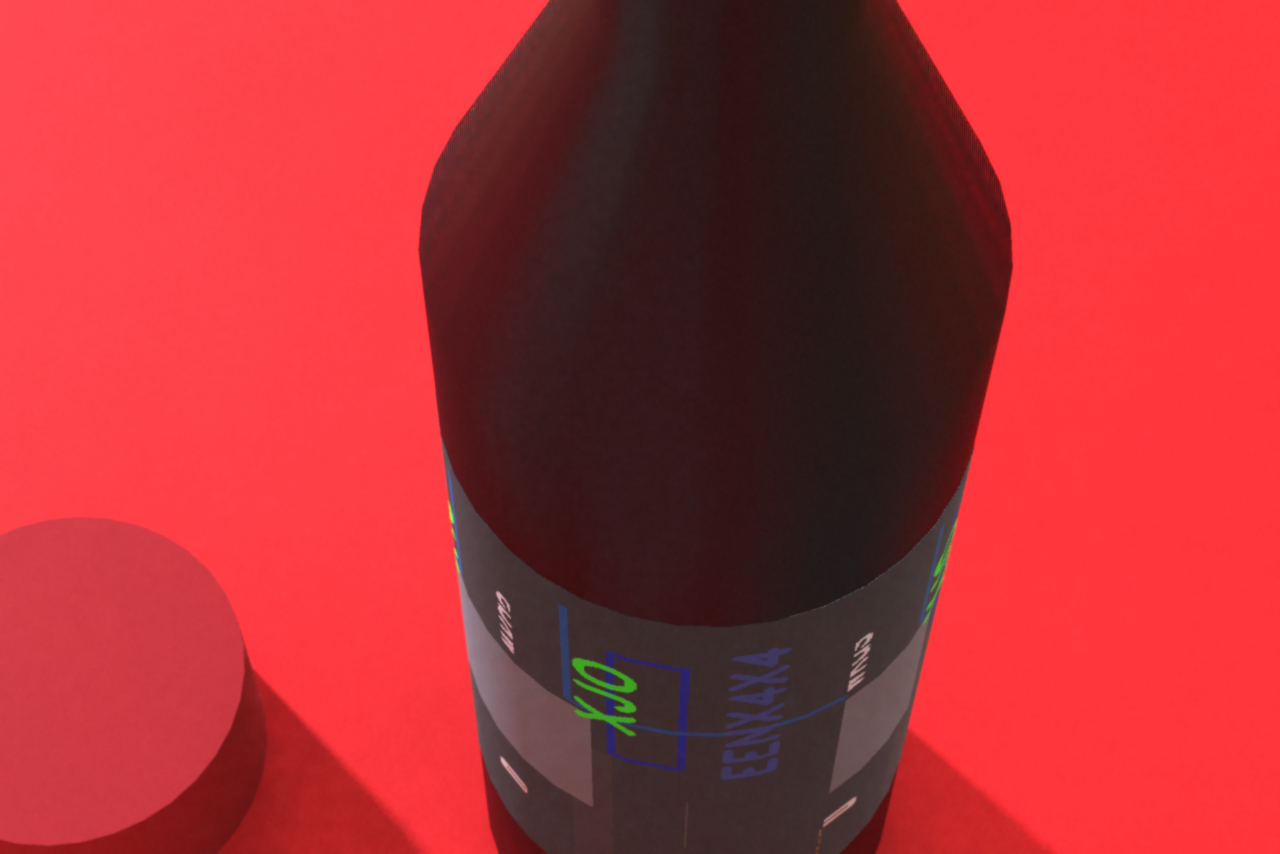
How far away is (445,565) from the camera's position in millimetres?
520

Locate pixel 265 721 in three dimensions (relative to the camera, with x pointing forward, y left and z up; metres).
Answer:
(0.502, 0.072, -0.056)

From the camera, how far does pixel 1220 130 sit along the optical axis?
573 mm

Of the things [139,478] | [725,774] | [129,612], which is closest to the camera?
[725,774]

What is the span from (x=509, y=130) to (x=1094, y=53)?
11.91 inches

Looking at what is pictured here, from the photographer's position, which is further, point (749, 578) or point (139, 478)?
point (139, 478)

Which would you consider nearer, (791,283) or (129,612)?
(791,283)

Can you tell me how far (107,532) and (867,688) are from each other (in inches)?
6.52

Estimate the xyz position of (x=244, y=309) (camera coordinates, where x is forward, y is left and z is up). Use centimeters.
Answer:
(54.9, 8.3, 2.5)

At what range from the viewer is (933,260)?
0.311 m

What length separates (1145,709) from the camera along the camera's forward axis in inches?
19.89

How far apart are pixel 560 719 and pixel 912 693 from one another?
0.064 m

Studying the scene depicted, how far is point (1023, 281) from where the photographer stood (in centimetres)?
55.4

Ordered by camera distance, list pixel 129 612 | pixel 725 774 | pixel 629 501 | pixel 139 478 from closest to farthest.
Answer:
pixel 629 501 → pixel 725 774 → pixel 129 612 → pixel 139 478

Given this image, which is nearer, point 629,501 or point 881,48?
point 881,48

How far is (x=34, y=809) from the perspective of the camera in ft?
1.503

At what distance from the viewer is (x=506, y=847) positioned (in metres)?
0.474

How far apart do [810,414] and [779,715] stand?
3.11 inches

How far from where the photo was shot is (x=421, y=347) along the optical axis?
545mm

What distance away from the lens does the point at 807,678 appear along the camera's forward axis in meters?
0.369

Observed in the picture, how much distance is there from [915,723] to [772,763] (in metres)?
0.116

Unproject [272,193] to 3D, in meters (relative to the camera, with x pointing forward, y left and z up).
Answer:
(0.564, 0.079, 0.050)

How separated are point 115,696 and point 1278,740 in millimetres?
219
